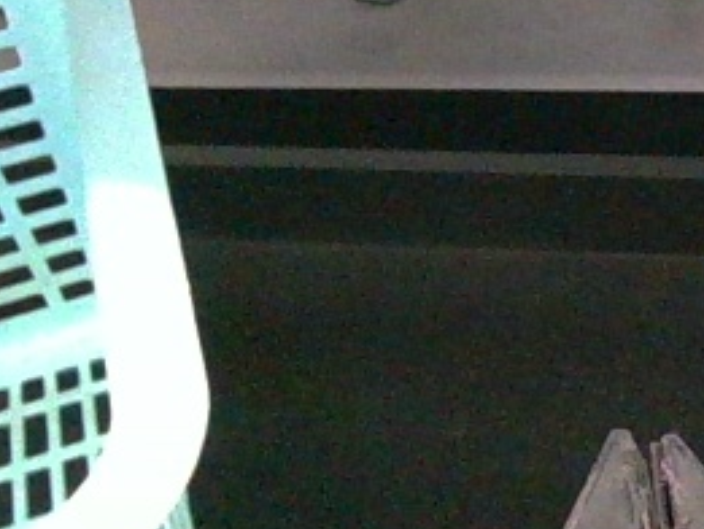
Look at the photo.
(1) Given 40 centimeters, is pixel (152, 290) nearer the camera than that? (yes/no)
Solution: Yes.
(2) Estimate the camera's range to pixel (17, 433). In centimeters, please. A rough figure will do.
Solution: Its depth is about 45 centimeters.
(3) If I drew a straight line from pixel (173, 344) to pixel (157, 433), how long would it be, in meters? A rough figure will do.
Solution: Just about 0.02 meters.
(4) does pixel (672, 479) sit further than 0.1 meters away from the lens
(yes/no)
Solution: No.
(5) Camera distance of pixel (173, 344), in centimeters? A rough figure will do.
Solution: That's 21 centimeters.
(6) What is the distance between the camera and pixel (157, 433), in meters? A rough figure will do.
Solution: Maybe 0.19 meters.
